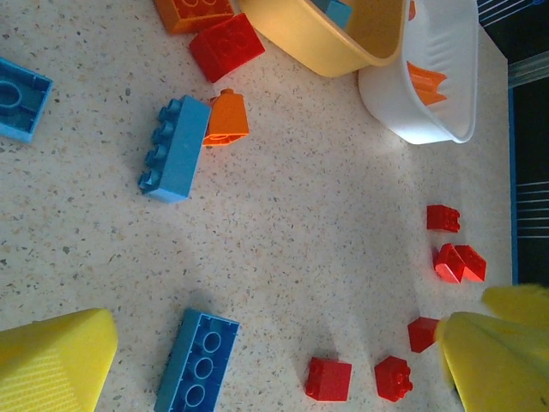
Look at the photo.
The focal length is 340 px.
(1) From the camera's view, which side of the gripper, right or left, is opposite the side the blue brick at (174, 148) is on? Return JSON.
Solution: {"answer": "right"}
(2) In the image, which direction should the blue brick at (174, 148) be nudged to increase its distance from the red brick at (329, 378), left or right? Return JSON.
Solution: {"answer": "left"}
